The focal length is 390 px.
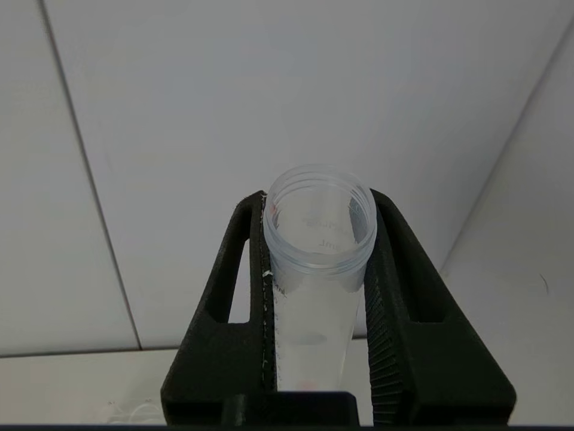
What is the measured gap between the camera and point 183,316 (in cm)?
49.2

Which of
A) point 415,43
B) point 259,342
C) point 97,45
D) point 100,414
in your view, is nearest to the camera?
point 259,342

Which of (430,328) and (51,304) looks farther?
(51,304)

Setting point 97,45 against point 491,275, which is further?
point 491,275

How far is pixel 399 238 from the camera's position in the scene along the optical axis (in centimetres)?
13.9

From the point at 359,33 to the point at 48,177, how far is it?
0.288 metres

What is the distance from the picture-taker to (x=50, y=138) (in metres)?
0.316

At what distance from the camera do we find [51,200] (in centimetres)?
35.5

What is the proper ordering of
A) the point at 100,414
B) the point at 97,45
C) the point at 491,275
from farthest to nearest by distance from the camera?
the point at 100,414
the point at 491,275
the point at 97,45

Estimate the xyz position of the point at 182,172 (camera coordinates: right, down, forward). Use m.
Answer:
(-0.095, -0.039, 0.354)

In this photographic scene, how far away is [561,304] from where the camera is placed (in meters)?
0.334

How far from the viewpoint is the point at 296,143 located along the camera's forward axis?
1.156 ft

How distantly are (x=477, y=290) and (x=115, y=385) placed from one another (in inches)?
17.89

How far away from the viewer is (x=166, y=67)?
0.293 metres

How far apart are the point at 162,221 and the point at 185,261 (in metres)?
0.062

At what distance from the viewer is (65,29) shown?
267 mm

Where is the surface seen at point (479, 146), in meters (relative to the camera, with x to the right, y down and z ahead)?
(0.190, -0.068, 0.385)

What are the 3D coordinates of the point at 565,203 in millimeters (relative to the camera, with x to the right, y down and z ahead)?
(235, -10, 329)

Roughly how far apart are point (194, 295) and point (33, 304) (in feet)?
0.601

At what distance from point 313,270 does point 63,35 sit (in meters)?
0.257

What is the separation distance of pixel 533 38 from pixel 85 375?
1.976 feet

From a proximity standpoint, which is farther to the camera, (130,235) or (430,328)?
(130,235)

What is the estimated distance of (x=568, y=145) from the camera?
325mm
